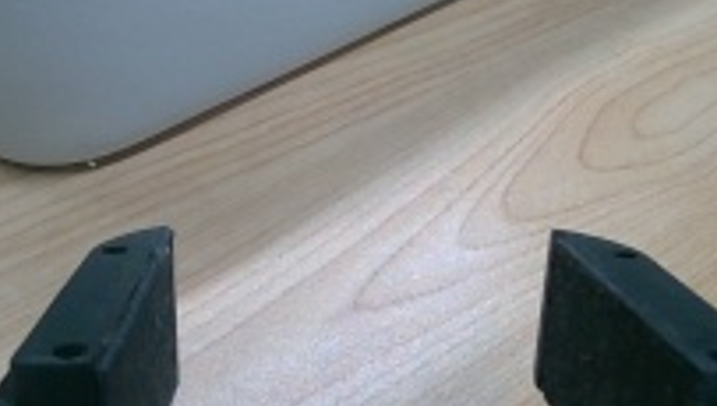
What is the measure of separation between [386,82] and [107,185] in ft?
0.27

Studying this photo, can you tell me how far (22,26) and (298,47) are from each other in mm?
76

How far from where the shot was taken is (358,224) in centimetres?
17.3

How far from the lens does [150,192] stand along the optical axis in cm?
17.2

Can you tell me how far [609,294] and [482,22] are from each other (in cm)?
16.7

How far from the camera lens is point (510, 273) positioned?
0.551ft

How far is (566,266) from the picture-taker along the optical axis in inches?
3.74

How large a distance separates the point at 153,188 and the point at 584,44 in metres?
0.14

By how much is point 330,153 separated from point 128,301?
0.11 m

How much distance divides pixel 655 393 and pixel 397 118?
13.3cm

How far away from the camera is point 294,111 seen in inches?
7.82

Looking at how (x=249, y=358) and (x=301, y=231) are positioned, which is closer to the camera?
(x=249, y=358)

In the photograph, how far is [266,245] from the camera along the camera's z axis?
0.17m

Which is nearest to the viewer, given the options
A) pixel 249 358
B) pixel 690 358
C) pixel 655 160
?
pixel 690 358

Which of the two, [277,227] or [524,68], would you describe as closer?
[277,227]

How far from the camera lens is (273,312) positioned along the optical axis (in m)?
0.15

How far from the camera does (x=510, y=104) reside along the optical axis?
212mm

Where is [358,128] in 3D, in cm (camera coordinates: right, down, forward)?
(-0.1, -1.9, 19.7)

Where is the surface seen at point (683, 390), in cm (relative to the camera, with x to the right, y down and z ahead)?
(3.0, 1.7, 7.2)

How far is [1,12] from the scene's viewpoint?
138mm

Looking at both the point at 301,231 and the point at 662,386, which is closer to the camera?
the point at 662,386

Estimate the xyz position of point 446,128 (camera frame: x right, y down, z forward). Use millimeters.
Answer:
(22, -19, 201)

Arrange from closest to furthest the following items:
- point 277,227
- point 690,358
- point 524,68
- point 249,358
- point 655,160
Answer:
point 690,358, point 249,358, point 277,227, point 655,160, point 524,68
